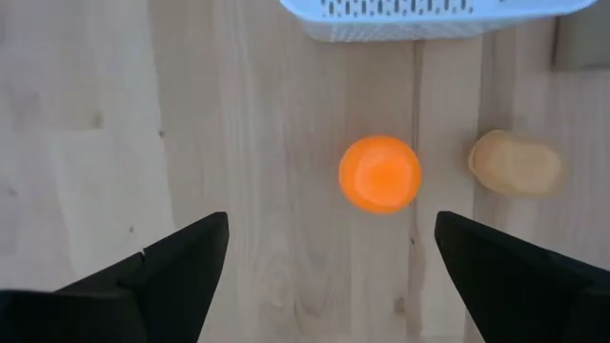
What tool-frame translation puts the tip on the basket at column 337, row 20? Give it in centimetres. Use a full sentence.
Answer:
I can touch the basket with my fingertips by moving 0.3 cm to the right, 7.3 cm up and 5.7 cm forward.
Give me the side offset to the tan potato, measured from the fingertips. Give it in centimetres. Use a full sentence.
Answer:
The left-right offset of the tan potato with respect to the end effector is 12.2 cm to the right.
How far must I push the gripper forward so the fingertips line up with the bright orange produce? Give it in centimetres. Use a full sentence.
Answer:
The along-axis distance from the fingertips to the bright orange produce works out to 8.2 cm.
